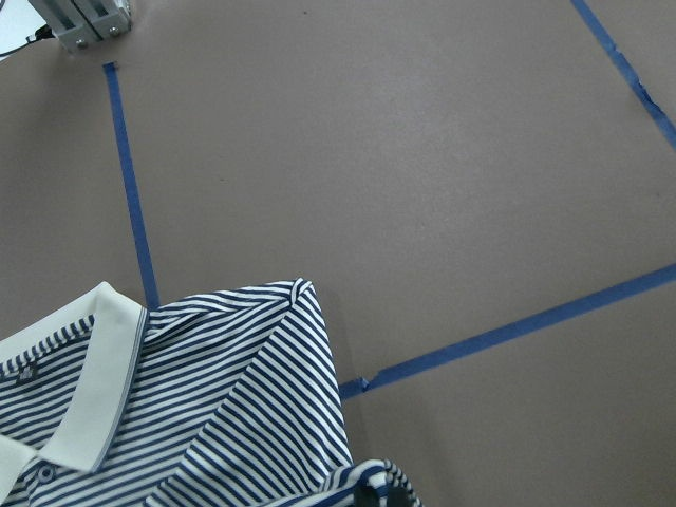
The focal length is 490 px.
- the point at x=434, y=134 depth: 379mm
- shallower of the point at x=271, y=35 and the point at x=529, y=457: the point at x=529, y=457
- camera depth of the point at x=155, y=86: 435mm
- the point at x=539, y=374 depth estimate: 307mm
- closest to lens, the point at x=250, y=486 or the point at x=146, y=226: the point at x=250, y=486
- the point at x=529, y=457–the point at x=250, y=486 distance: 170mm
